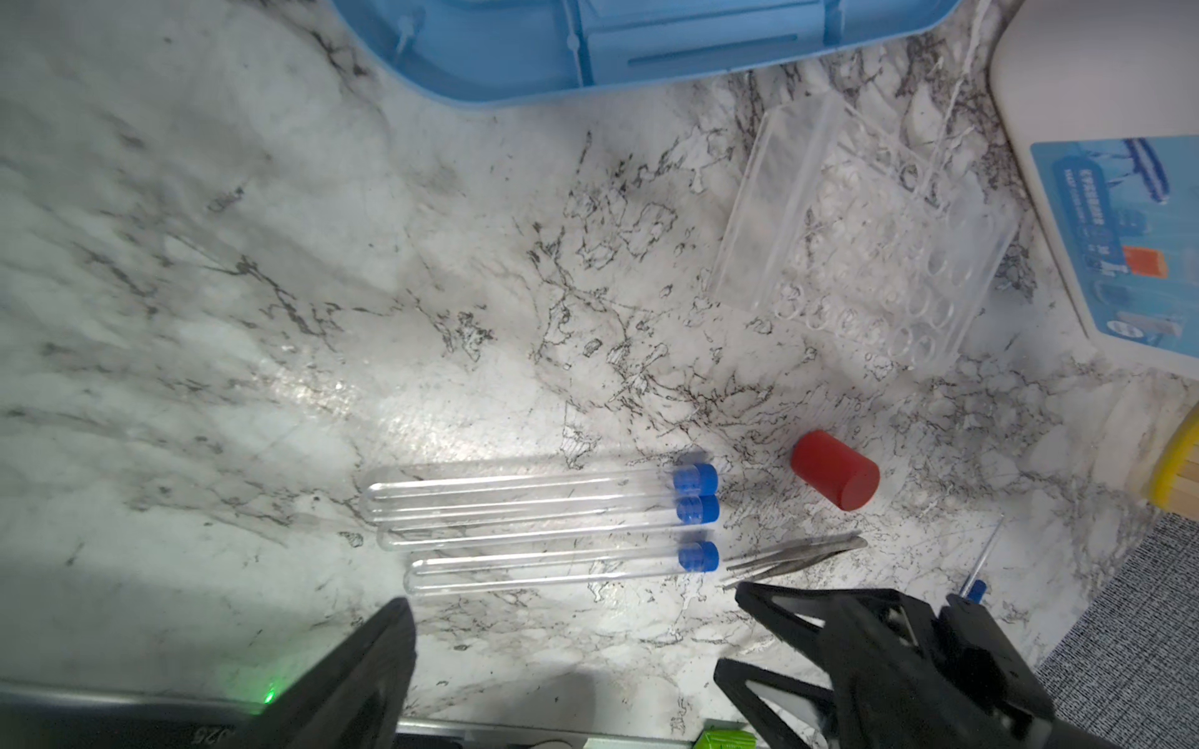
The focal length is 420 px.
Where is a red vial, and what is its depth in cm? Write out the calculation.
Position in the image: (837, 470)
Edge pixels: (818, 492), (851, 448)
Span in the image = √((851 - 818)² + (492 - 448)²) = 55 px
Physical span ≈ 2.8 cm
Depth = focal length · physical span / span in the image = 420 · 2.8 / 55 = 21.4 cm
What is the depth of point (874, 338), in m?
0.24
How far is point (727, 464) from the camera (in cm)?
23.3
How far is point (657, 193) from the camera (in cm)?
17.0
